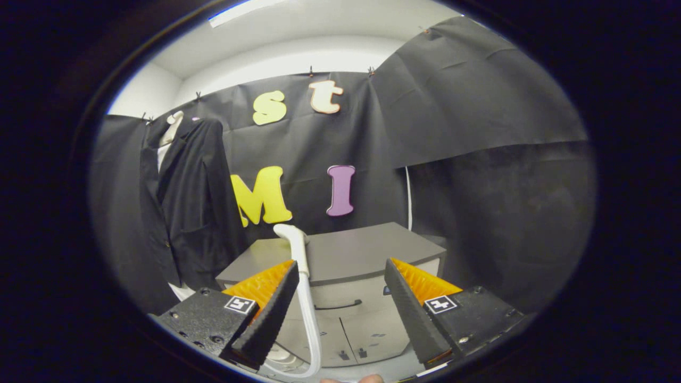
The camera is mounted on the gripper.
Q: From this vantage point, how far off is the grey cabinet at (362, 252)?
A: 42.6 centimeters
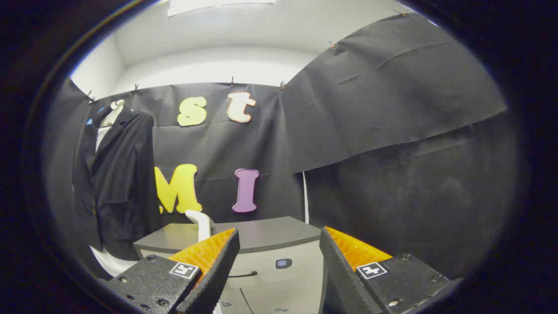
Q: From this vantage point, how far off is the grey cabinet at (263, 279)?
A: 26.0 centimeters
